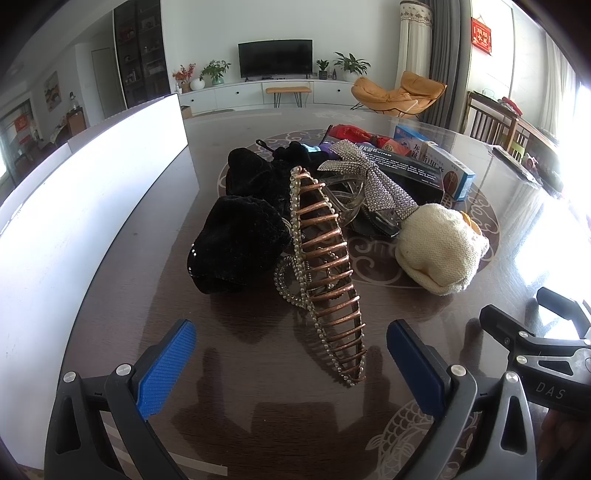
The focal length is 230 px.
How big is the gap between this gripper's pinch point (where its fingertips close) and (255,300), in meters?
0.025

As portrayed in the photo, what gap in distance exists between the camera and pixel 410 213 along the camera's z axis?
0.465 ft

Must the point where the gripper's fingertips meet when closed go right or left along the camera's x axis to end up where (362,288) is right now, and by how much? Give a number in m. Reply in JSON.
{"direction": "right", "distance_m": 0.049}

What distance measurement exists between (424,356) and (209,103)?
3.151m

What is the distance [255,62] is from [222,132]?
2.685 meters

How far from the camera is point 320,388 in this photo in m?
0.105

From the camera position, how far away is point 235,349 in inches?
4.73

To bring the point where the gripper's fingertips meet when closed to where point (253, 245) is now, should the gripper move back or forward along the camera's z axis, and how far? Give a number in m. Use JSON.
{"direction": "back", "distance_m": 0.023}

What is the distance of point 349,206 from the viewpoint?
156mm

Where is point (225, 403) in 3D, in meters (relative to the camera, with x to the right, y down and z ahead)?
(-0.034, 0.078, 0.099)

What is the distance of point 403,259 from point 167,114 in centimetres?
35.6

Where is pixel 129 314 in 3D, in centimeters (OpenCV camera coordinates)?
(-11.7, 4.2, 13.2)

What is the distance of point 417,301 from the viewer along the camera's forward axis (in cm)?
13.6

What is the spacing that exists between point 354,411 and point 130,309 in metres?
0.161

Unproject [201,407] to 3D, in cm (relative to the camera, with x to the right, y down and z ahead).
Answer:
(-4.8, 8.2, 9.6)

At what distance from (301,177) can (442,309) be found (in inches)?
5.14

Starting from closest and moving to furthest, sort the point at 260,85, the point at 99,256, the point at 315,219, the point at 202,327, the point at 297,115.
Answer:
the point at 315,219 < the point at 202,327 < the point at 99,256 < the point at 297,115 < the point at 260,85

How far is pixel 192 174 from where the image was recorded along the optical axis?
261mm

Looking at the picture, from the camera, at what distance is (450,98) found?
1490 millimetres

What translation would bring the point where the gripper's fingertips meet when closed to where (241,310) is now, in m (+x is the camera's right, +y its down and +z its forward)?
(-0.030, -0.001, 0.007)

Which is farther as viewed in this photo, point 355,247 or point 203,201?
point 203,201

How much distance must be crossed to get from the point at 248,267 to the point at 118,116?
1.301 ft

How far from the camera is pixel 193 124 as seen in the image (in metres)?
0.448

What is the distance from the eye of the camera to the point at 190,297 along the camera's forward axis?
143mm

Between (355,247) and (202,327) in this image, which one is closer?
(202,327)

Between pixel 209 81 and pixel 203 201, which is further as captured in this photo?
pixel 209 81

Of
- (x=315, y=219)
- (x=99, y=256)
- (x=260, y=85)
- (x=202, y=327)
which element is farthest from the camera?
(x=260, y=85)
